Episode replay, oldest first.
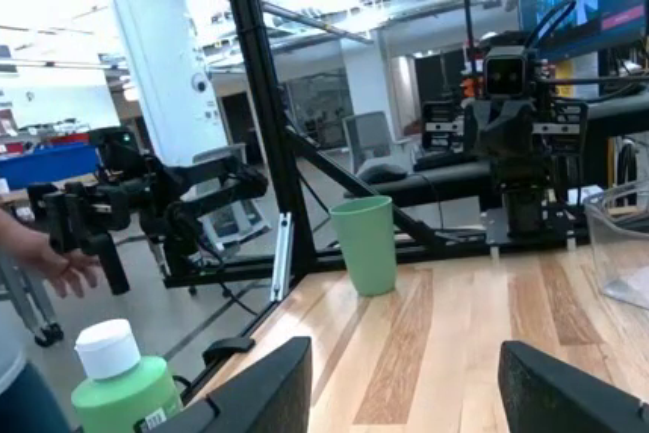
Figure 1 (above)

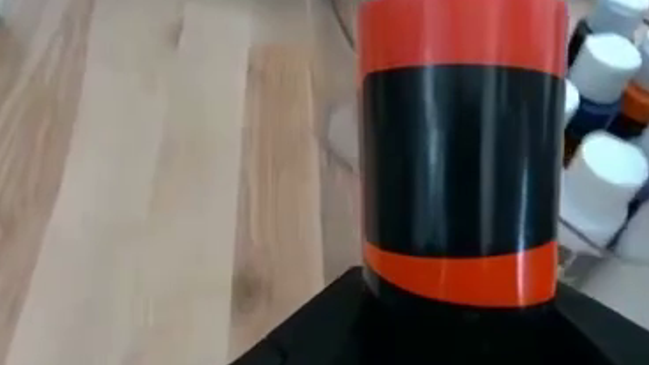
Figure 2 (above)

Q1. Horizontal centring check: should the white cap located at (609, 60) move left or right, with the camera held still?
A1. left

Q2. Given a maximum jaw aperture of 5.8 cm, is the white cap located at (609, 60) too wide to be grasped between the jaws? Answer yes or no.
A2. no

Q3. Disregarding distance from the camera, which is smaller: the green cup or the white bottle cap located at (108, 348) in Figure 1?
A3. the white bottle cap

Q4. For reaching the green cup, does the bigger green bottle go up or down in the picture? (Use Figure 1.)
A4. up

